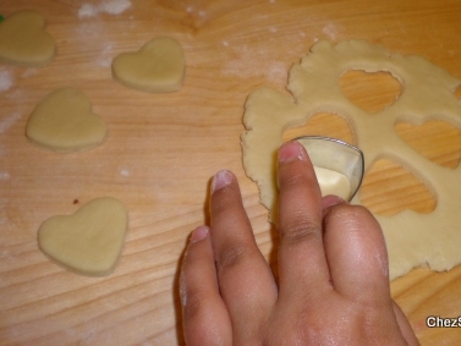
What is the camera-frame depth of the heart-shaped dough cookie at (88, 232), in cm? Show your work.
Opposite edges: (37, 236), (125, 236)
Actual span across the line of sight ≈ 4.8 cm
Span in pixels = 125 − 37 = 88 px
Focal length ≈ 500 px
Depth = focal length × actual span / span in pixels = 500 × 4.8 / 88 = 27.3 cm
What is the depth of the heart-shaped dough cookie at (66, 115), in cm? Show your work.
Opposite edges: (25, 128), (106, 128)
Actual span across the line of sight ≈ 4.9 cm
Span in pixels = 106 − 25 = 81 px
Depth = focal length × actual span / span in pixels = 500 × 4.9 / 81 = 30.2 cm
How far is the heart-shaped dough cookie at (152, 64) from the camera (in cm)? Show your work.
Opposite edges: (111, 64), (185, 64)
Actual span across the line of sight ≈ 4.8 cm
Span in pixels = 185 − 111 = 74 px
Depth = focal length × actual span / span in pixels = 500 × 4.8 / 74 = 32.4 cm
